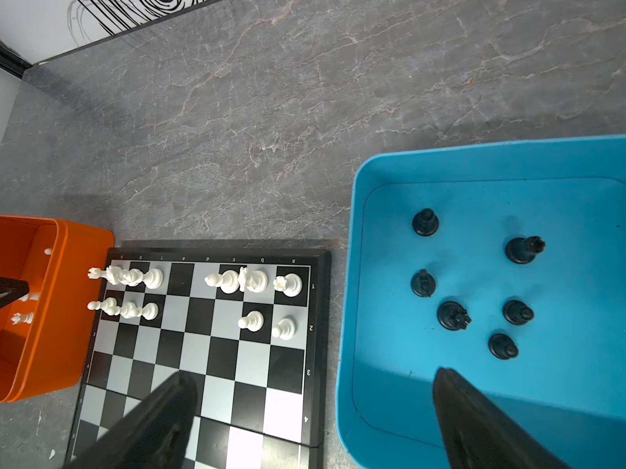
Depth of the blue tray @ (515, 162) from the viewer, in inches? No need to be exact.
7 in
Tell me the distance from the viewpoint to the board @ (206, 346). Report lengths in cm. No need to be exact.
25 cm
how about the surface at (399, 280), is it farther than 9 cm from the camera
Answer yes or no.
yes
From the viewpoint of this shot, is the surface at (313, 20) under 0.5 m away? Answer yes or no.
yes
